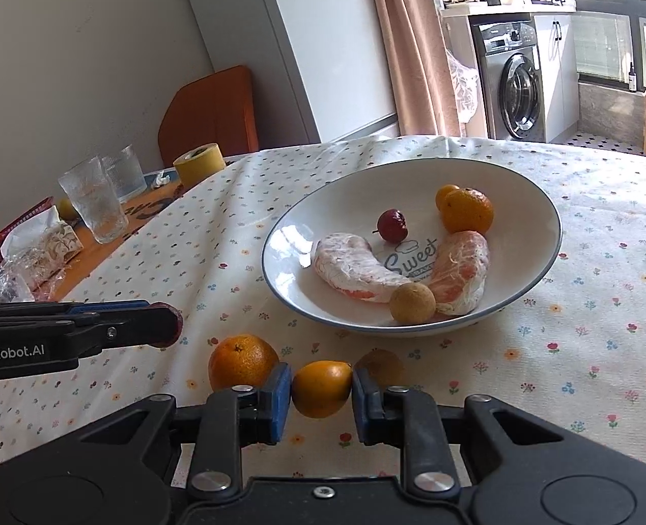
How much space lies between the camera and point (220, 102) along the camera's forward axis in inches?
43.80

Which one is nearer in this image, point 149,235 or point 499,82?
point 149,235

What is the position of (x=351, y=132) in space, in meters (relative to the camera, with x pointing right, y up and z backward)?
(0.086, 0.396, -1.109)

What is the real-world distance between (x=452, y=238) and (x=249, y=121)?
0.953 meters

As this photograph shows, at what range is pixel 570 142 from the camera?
199.2 centimetres

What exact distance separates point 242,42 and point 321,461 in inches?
47.58

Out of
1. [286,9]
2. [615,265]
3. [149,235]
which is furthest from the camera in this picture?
[286,9]

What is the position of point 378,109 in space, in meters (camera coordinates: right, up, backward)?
(0.177, 0.492, -1.144)

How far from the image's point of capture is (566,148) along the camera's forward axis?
37.3 cm

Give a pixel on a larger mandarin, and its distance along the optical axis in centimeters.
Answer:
(244, 361), 19.4 centimeters

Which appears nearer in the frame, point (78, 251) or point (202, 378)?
point (202, 378)

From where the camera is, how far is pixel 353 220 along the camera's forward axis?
322 millimetres

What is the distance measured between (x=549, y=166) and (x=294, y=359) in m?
0.329

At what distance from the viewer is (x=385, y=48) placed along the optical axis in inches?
42.34

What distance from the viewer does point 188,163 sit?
56.1cm

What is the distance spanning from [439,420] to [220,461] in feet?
0.157

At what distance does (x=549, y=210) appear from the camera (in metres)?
0.220

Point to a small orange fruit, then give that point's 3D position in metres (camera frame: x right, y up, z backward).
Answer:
(321,388), at (-0.001, -0.041, -0.120)

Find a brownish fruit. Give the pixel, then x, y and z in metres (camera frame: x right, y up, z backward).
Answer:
[381,364], at (0.029, -0.051, -0.183)

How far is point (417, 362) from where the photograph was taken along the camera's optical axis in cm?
20.3
